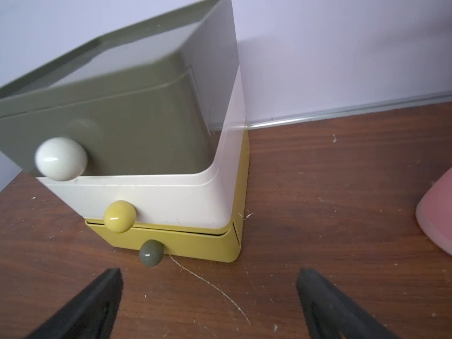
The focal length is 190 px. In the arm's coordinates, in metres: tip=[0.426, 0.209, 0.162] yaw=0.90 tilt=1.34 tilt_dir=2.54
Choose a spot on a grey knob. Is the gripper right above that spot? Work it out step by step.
Grey knob: pixel (151, 252)
Where the gripper would land: below the image
Gap right in the image ≈ -0.088 m
Gap up in the image ≈ 0.072 m
Image right, in the arm's axes = (cos(yaw), sin(yaw)) = (cos(0.90), sin(0.90)) = (0.622, 0.783)
Image up, in the arm's axes = (-sin(yaw), cos(yaw)) = (-0.783, 0.622)
Move = gap right × image right + gap up × image up = -0.088 × (0.622, 0.783) + 0.072 × (-0.783, 0.622) = (-0.111, -0.024) m
Goal = tip + move = (0.426, 0.209) + (-0.111, -0.024) = (0.315, 0.185) m
Distance to move = √((-0.111)² + (-0.024)²) = 0.114 m
Lined up (within 0.02 m)? 0.114 ≥ 0.02, so no
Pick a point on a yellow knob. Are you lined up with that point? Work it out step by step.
Yellow knob: pixel (118, 216)
Where the gripper would land: below the image
Gap right in the image ≈ -0.087 m
Gap up in the image ≈ 0.069 m
Image right, in the arm's axes = (cos(yaw), sin(yaw)) = (cos(0.90), sin(0.90)) = (0.622, 0.783)
Image up, in the arm's axes = (-sin(yaw), cos(yaw)) = (-0.783, 0.622)
Move = gap right × image right + gap up × image up = -0.087 × (0.622, 0.783) + 0.069 × (-0.783, 0.622) = (-0.108, -0.025) m
Goal = tip + move = (0.426, 0.209) + (-0.108, -0.025) = (0.318, 0.184) m
Distance to move = √((-0.108)² + (-0.025)²) = 0.111 m
Lined up (within 0.02 m)? 0.111 ≥ 0.02, so no
